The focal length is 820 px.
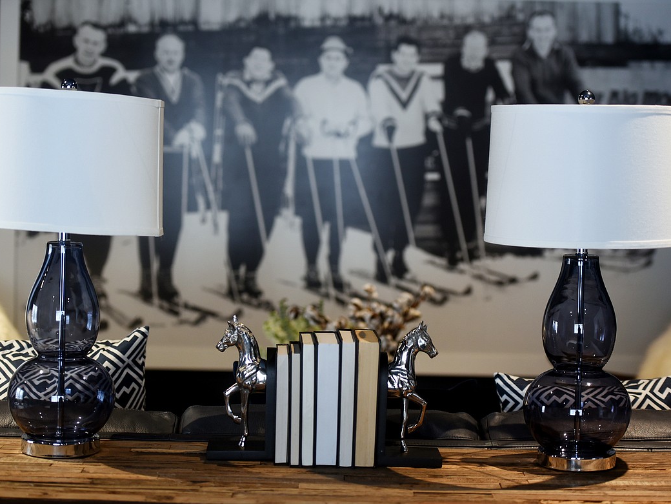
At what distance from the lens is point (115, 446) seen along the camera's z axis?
4.99 feet

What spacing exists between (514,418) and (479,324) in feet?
8.84

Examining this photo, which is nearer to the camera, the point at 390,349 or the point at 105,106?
the point at 105,106

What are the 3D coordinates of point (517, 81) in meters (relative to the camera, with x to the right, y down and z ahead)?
(0.96, -0.90, 4.32)

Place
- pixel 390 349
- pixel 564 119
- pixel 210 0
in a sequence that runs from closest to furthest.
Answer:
pixel 564 119, pixel 390 349, pixel 210 0

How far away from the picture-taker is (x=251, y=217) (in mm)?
4330

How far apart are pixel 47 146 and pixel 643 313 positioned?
3.73 m

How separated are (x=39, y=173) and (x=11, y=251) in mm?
3288

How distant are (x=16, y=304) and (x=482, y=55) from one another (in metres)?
2.83

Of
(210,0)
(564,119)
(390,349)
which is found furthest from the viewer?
(210,0)

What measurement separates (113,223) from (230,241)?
9.77 ft

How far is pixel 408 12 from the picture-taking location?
4.30 meters

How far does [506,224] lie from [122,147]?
673mm

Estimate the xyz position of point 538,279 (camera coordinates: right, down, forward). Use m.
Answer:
(1.08, 0.15, 4.35)

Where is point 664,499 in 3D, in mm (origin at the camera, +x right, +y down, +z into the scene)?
(523, 394, 1301)

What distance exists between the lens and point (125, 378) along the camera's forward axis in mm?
1891

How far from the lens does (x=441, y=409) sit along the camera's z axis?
82.7 inches

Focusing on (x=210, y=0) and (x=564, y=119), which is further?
(x=210, y=0)

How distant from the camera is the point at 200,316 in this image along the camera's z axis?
4372 mm

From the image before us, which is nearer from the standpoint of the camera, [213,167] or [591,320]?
[591,320]

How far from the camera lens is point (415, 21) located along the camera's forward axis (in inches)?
169

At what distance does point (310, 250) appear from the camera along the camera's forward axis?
4347mm

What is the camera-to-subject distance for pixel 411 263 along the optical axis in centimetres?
434
